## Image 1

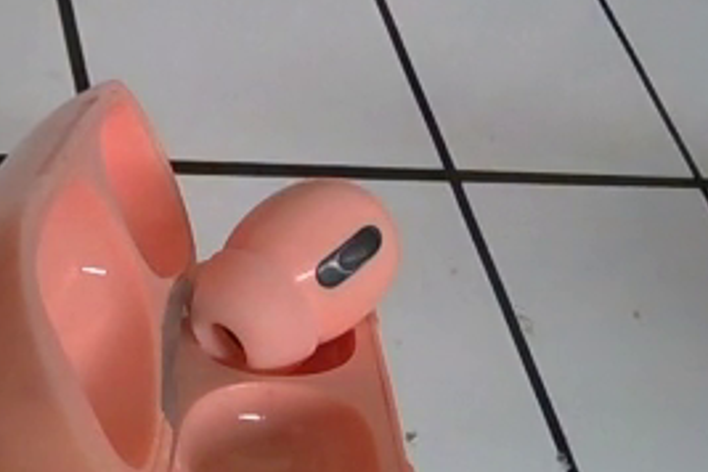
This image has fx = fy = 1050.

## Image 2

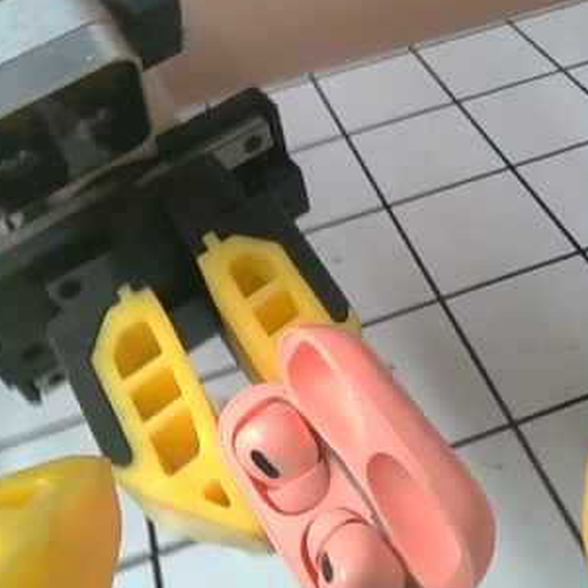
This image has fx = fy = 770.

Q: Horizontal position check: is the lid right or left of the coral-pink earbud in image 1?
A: Left.
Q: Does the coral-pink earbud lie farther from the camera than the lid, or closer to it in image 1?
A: Farther.
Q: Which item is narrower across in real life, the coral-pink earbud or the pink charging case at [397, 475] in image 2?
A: The coral-pink earbud.
